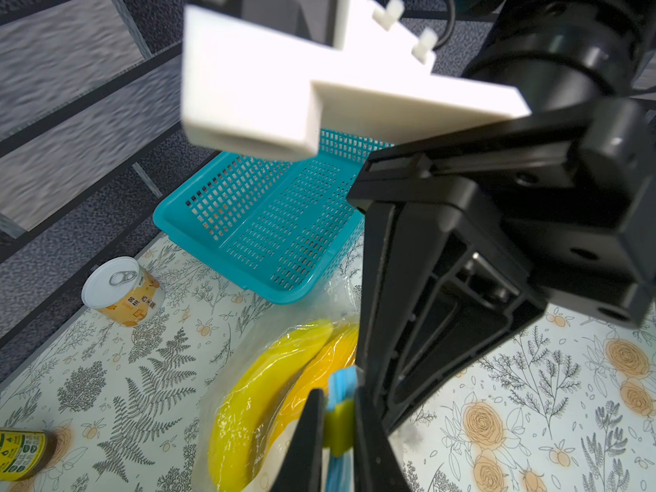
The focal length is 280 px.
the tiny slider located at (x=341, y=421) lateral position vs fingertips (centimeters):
0.2 right
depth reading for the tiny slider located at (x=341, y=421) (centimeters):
8.5
